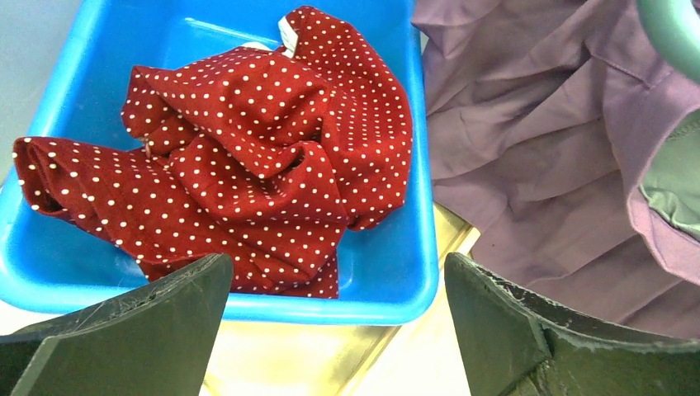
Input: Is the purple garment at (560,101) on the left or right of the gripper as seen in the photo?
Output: Right
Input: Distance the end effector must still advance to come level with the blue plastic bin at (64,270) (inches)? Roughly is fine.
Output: 2 inches
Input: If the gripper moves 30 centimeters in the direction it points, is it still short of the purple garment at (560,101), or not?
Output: No
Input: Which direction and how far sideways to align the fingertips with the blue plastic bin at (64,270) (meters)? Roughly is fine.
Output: Left 0.20 meters
